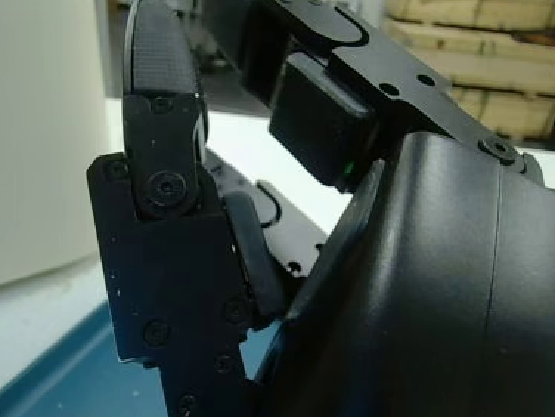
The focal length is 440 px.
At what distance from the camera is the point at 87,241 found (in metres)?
0.277

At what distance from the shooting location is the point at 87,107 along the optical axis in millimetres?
241

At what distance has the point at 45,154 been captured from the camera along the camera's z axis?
23.7 centimetres

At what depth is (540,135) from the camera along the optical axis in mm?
2312

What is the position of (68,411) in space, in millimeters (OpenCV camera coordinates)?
(-94, 92, 194)

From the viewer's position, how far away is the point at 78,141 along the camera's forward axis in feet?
0.804

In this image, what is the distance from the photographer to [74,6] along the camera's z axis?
0.707ft

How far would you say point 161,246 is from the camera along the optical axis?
0.080 meters

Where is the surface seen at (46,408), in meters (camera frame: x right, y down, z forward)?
(-0.104, 0.090, 0.193)

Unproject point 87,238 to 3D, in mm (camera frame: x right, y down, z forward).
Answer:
(-118, 19, 276)

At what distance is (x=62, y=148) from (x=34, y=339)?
0.104 metres

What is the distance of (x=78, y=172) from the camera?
0.253 metres

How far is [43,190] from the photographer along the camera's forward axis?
0.804ft

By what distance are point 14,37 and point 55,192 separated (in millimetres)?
82
